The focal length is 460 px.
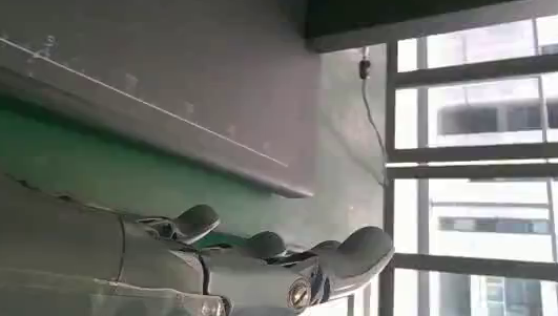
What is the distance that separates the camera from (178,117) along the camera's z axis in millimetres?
271

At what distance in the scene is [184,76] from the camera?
27.5cm

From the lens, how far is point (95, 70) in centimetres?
21.3

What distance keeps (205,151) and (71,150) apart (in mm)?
91

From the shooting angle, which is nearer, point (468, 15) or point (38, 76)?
point (38, 76)

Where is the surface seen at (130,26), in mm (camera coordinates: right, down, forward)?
(-79, -70, 234)

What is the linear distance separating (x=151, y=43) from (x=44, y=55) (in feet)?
0.228

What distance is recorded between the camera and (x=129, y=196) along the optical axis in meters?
0.262

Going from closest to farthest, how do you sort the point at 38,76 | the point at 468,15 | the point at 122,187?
the point at 38,76 < the point at 122,187 < the point at 468,15

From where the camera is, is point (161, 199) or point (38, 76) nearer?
point (38, 76)

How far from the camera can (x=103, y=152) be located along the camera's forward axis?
243 millimetres

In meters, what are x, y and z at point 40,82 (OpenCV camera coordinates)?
(-0.102, -0.032, 0.189)

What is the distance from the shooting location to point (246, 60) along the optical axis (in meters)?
0.343

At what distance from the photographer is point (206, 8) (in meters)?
0.296

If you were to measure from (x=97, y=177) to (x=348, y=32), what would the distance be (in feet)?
0.896

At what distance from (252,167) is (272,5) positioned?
0.467 ft

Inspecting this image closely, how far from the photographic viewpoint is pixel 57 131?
0.711ft

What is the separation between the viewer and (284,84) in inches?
15.73

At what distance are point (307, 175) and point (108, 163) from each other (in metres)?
0.233

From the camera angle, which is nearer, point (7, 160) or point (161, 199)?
point (7, 160)

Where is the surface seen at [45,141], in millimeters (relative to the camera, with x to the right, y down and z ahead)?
(-110, -8, 211)

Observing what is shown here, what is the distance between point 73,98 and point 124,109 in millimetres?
31

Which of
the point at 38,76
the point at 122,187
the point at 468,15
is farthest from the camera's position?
the point at 468,15
